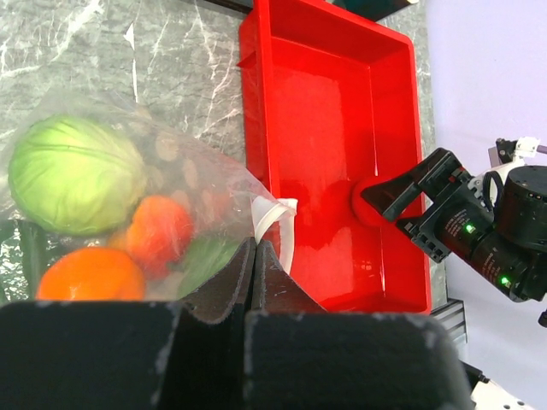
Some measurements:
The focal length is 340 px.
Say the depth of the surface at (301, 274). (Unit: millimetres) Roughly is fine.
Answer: 464 mm
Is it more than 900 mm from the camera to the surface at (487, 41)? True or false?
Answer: false
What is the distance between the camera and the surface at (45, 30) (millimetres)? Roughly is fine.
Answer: 307 mm
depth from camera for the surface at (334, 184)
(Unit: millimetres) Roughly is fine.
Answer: 508 mm
